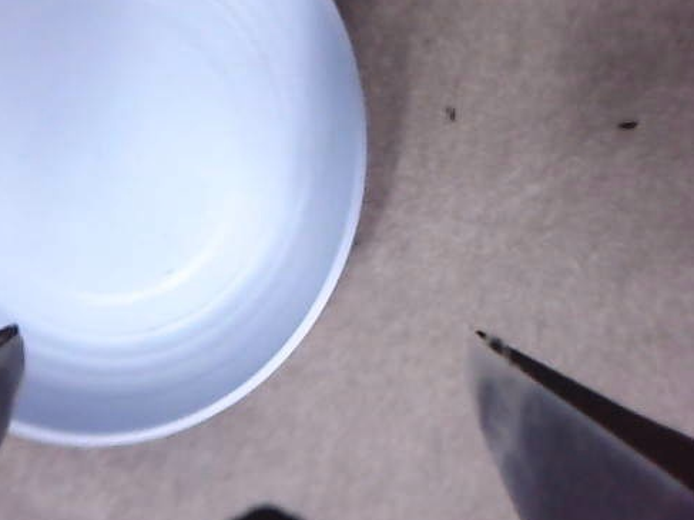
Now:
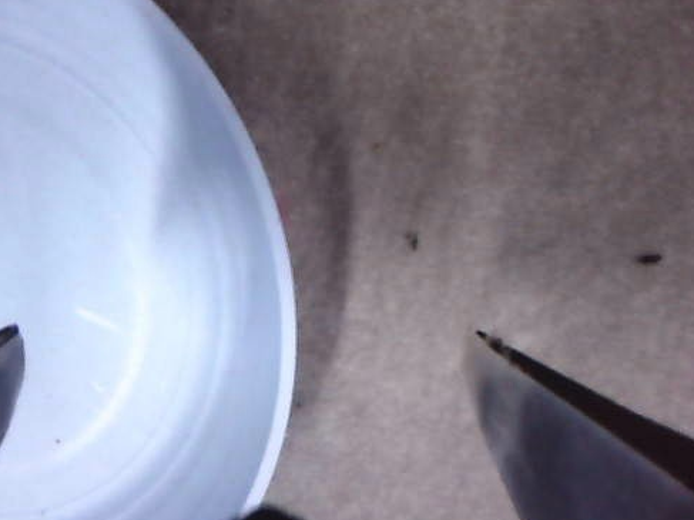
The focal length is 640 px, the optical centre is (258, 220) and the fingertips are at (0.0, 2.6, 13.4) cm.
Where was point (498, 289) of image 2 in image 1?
[514, 150]
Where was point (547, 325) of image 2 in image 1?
[550, 177]
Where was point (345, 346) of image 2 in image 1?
[395, 197]
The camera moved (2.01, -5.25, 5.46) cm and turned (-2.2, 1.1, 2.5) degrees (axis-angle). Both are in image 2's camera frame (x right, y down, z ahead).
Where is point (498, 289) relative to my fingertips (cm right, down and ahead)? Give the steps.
In image 1: (514, 150)
Lens distortion: small
With the camera's turn undone = (514, 150) rotated by (2.2, -1.1, -2.5) degrees = (497, 115)
Shift in y = 115 − 289 = -174 px
Pixels from centre = 115 − 220 = -105 px
Depth = (focal length × move down − pixels from centre × move ahead) ÷ shift = (640 × (-5.25) − (-105) × 5.46) ÷ (-174) = (-3360 − (-573.3)) ÷ (-174) = -2786.7 ÷ (-174) = 16.0 cm
Right of the camera = (x − centre x) × depth ÷ focal length = (498 − 258) × 16.0 ÷ 640 = 6.0 cm
Down from the camera = (y − centre y) × depth ÷ focal length = (289 − 220) × 16.0 ÷ 640 = 1.7 cm
Offset = (right, down, depth) − fingertips = (6.0, 1.7, 16.0) − (0.0, 2.6, 13.4) = (6.0, -0.9, 2.6) cm
Would the fingertips close on that exact spot? no
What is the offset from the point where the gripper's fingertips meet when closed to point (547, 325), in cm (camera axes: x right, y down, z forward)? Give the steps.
In image 1: (550, 177)
Lens distortion: small
With the camera's turn undone = (550, 177) rotated by (2.2, -1.1, -2.5) degrees = (534, 140)
Shift in y = 140 − 325 = -185 px
Pixels from centre = 140 − 220 = -80 px
Depth = (focal length × move down − pixels from centre × move ahead) ÷ shift = (640 × (-5.25) − (-80) × 5.46) ÷ (-185) = (-3360 − (-436.8)) ÷ (-185) = -2923.2 ÷ (-185) = 15.8 cm
Right of the camera = (x − centre x) × depth ÷ focal length = (547 − 258) × 15.8 ÷ 640 = 7.1 cm
Down from the camera = (y − centre y) × depth ÷ focal length = (325 − 220) × 15.8 ÷ 640 = 2.6 cm
Offset = (right, down, depth) − fingertips = (7.1, 2.6, 15.8) − (0.0, 2.6, 13.4) = (7.1, 0.0, 2.4) cm
Would the fingertips close on that exact spot? no
